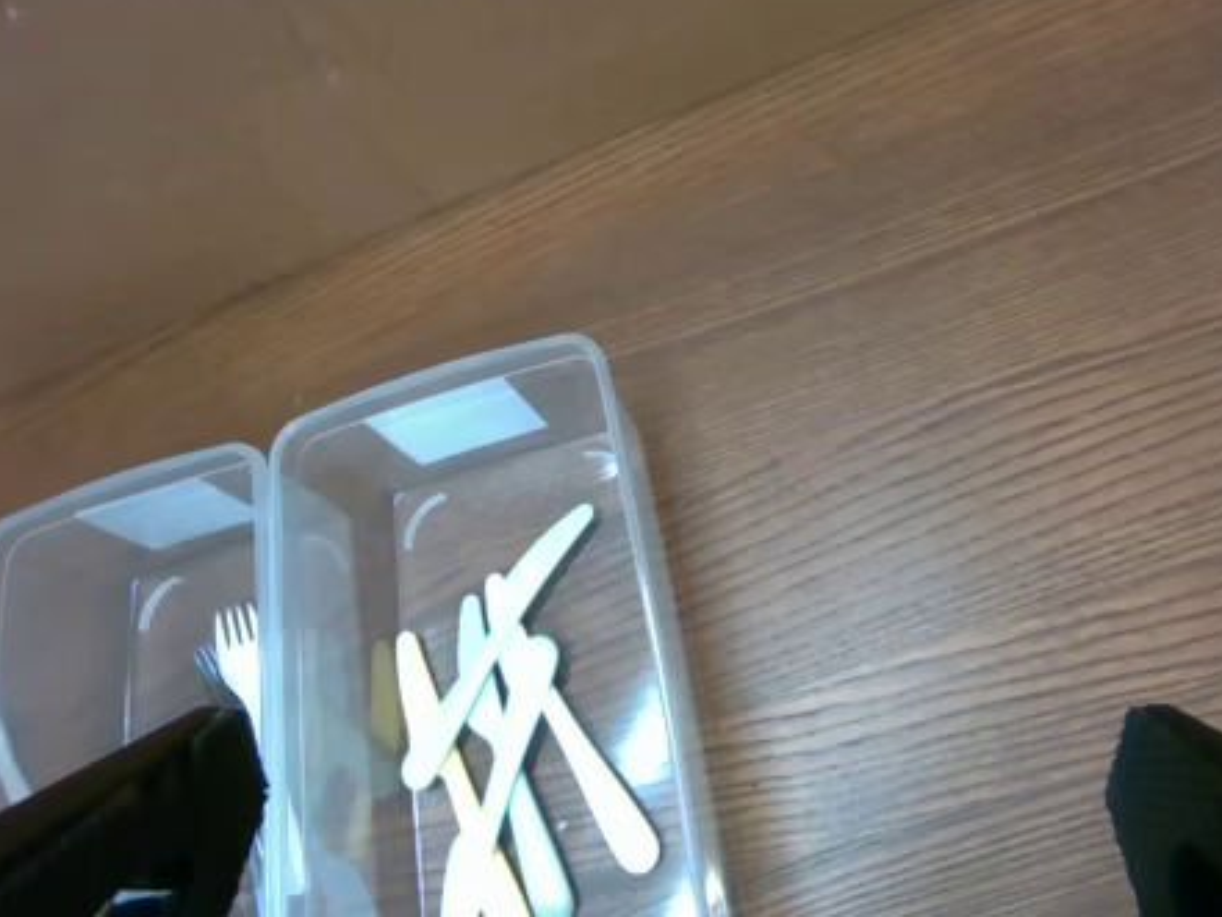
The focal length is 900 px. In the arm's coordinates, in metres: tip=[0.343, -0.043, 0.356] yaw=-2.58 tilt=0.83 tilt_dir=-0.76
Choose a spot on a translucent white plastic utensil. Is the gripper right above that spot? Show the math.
Translucent white plastic utensil: at (630, 835)
Going straight down, the gripper lands at: (868, 758)
Offset right in the picture: about -0.115 m
Offset up in the picture: about -0.036 m
Picture right, in the arm's axes = (cos(yaw), sin(yaw)) = (cos(-2.58), sin(-2.58)) = (-0.846, -0.533)
Picture up, in the arm's axes = (-sin(yaw), cos(yaw)) = (0.533, -0.846)
Move = offset right * picture right + offset up * picture up = -0.115 * (-0.846, -0.533) + (-0.036) * (0.533, -0.846) = (0.078, 0.092) m
Target = tip + move = (0.343, -0.043) + (0.078, 0.092) = (0.421, 0.049) m
Length of the move = sqrt(0.078^2 + 0.092^2) = 0.121 m
Lined up (within 0.02 m)? 0.121 >= 0.02, so no
